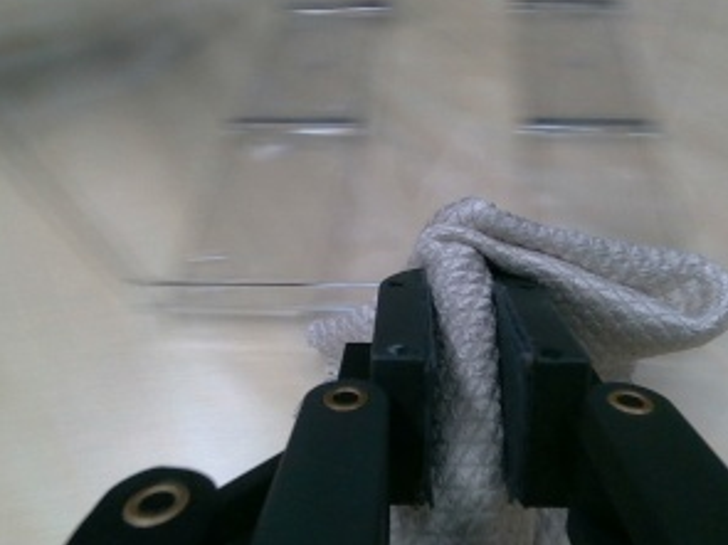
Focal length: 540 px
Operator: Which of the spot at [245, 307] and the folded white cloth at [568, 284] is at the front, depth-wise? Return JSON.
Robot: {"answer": "folded white cloth at [568, 284]"}
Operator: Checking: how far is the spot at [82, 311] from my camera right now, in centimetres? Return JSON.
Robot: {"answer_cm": 16}
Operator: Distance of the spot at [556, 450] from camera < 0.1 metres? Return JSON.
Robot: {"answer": true}
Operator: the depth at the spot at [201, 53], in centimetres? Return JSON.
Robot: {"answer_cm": 24}
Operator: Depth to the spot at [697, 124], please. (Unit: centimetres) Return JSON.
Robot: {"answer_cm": 17}
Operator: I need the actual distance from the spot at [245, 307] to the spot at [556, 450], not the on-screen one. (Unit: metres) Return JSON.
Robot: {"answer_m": 0.10}
